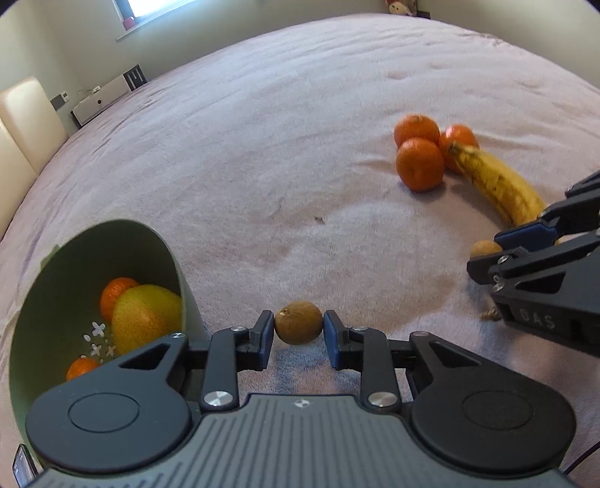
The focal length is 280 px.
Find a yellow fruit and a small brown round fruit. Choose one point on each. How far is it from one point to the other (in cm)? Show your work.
Yellow fruit: at (511, 195), depth ~ 16.4 cm
Small brown round fruit: at (299, 322), depth ~ 14.7 cm
Offset in the image plane ~ 17.7 cm
Depth offset = 16.4 - 14.7 = 1.7 cm
Distance = sqrt(offset in the image plane**2 + depth offset**2) = sqrt(17.7**2 + 1.7**2) = 17.8 cm
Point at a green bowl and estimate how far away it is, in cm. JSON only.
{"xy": [150, 261], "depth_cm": 19.0}
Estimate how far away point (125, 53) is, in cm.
137.0
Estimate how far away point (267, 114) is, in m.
0.397
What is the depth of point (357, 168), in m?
0.265
